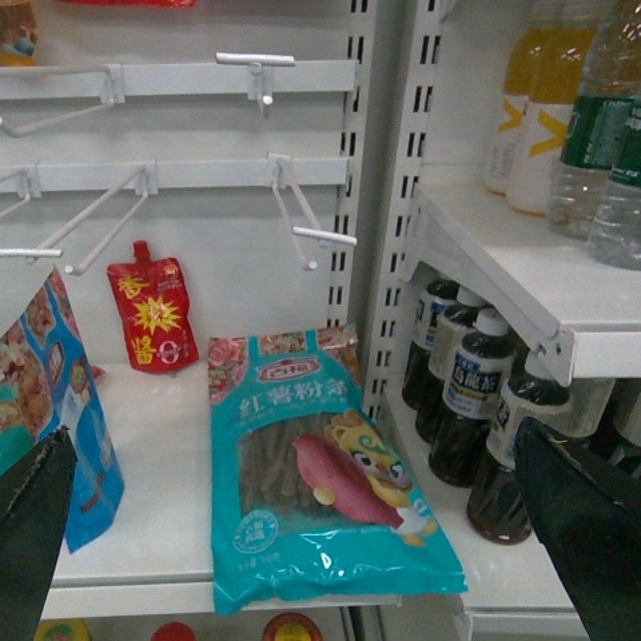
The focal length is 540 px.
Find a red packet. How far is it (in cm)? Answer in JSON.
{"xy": [148, 287], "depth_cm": 67.9}
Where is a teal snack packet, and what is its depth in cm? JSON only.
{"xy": [321, 513], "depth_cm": 45.6}
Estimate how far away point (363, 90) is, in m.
0.59
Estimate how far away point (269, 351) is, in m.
0.71
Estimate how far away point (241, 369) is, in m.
0.69
